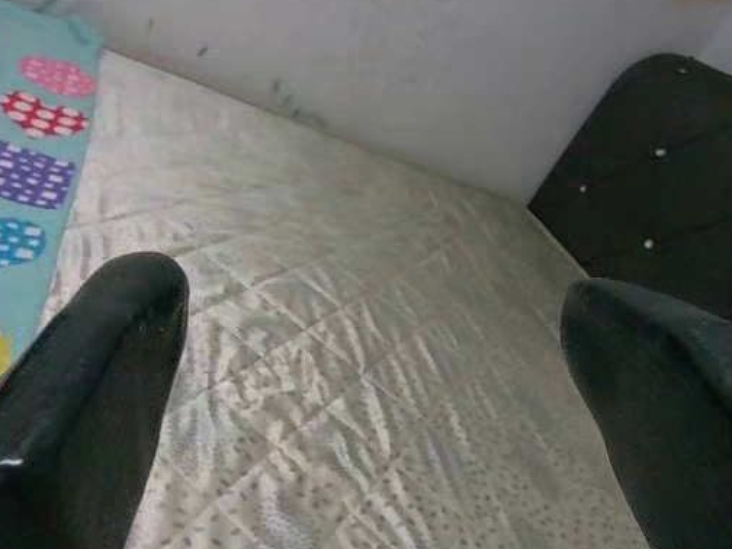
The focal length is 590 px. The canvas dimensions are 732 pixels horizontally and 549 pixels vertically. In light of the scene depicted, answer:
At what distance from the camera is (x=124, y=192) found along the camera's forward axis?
0.771 meters

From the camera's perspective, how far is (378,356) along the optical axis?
762 mm

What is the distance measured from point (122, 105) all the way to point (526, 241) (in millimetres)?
958

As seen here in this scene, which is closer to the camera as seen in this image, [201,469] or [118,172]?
[201,469]

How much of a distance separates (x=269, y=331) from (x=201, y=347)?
0.097m

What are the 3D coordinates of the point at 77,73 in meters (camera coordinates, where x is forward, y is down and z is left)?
(0.961, -0.339, 0.486)

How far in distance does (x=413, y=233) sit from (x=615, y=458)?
3.511 feet

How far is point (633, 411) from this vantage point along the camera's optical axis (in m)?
0.083

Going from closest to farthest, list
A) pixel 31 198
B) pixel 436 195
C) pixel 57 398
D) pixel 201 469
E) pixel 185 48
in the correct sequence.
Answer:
pixel 57 398
pixel 201 469
pixel 31 198
pixel 185 48
pixel 436 195

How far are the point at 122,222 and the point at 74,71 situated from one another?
41.5cm

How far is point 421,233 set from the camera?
1174mm

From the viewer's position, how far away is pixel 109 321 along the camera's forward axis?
0.072 metres

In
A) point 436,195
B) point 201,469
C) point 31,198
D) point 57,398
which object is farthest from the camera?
point 436,195

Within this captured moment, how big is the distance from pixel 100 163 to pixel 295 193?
13.34 inches

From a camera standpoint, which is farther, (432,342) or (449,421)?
(432,342)

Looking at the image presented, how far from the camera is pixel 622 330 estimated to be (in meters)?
0.084

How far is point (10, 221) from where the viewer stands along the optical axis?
2.016 feet

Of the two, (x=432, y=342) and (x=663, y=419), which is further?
(x=432, y=342)

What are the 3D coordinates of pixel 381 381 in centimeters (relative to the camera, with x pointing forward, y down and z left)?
(72.3, 13.0, -1.8)

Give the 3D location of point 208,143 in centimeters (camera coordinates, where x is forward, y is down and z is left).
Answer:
(101.6, -23.0, 27.6)

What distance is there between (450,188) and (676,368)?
1.456 metres

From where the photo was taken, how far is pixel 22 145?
734mm

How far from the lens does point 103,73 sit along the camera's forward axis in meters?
1.022
